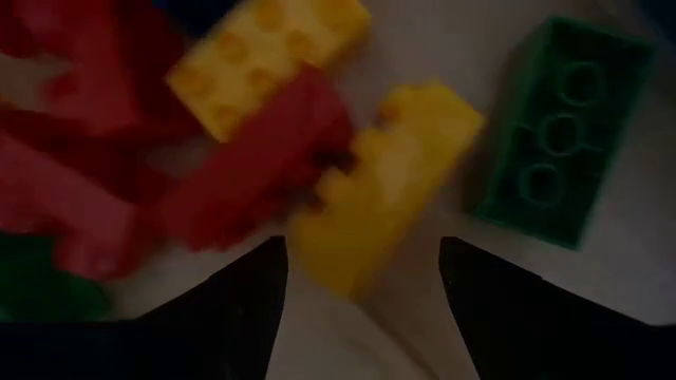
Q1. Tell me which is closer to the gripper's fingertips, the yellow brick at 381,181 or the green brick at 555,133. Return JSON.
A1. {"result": "yellow brick"}

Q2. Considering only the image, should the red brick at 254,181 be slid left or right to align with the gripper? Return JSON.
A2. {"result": "right"}

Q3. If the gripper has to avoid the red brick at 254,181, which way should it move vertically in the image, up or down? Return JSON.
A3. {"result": "down"}

